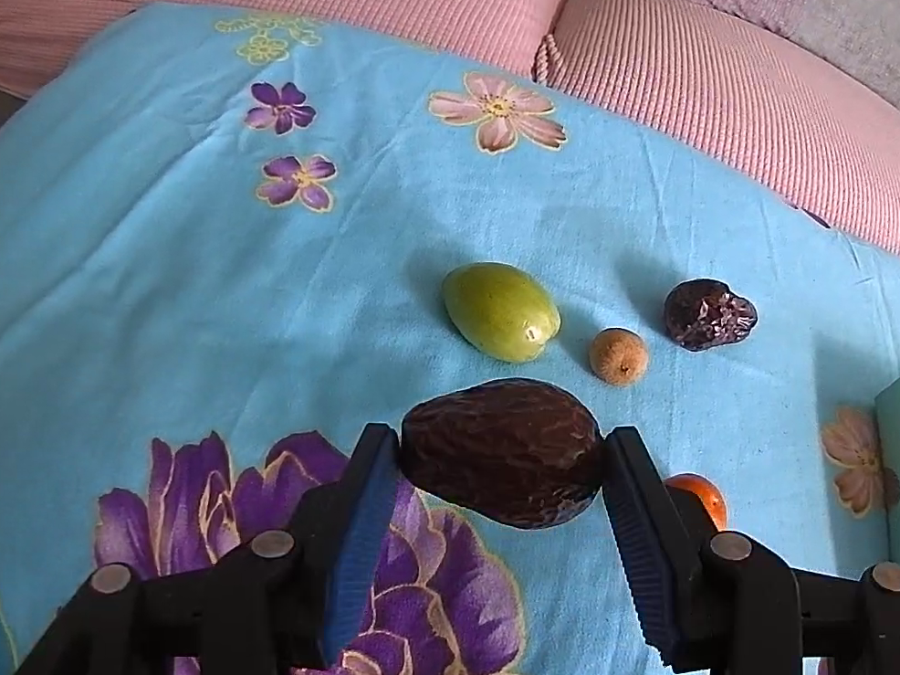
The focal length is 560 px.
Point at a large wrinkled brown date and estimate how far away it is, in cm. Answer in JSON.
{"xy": [512, 452], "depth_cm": 11.2}
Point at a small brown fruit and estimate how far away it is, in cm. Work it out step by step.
Pixel: (619, 353)
Edges: (590, 357), (648, 357)
Span in pixels = 648 − 590 = 58 px
Actual span ≈ 2.6 cm
Distance = focal length × actual span / span in pixels = 560 × 2.6 / 58 = 25.1 cm
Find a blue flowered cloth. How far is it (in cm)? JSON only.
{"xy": [152, 321], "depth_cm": 19.7}
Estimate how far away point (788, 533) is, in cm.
21.9
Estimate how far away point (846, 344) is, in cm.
30.8
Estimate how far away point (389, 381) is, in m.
0.218
